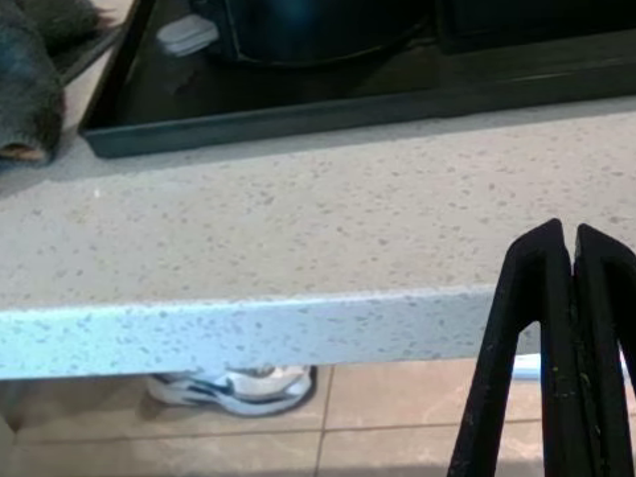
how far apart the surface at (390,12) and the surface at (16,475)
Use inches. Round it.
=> Approximately 50 inches
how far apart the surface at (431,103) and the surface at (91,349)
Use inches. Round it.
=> Approximately 8 inches
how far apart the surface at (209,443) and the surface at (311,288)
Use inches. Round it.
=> Approximately 46 inches
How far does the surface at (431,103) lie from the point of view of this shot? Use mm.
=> Approximately 425 millimetres
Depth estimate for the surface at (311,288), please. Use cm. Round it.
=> Approximately 35 centimetres
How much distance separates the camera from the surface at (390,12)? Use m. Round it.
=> Approximately 0.48 metres
